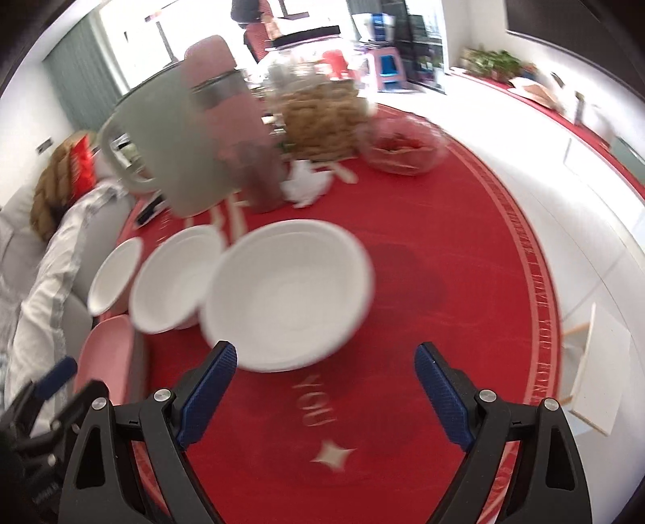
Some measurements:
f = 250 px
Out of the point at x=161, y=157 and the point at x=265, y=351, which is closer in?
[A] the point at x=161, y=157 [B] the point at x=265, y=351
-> [B] the point at x=265, y=351
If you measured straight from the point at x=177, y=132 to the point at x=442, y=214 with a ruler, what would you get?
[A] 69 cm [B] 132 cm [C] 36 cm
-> [C] 36 cm
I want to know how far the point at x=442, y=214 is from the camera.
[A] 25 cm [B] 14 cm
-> [A] 25 cm
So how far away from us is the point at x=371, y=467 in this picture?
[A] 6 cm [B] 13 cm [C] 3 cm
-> [B] 13 cm
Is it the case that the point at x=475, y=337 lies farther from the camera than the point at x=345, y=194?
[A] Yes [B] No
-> [B] No
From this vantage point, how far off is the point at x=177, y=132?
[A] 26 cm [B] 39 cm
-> [A] 26 cm
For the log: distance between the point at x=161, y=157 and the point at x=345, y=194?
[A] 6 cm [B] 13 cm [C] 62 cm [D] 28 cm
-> [D] 28 cm
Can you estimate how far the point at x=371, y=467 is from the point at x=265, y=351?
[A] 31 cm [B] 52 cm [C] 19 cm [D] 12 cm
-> [D] 12 cm
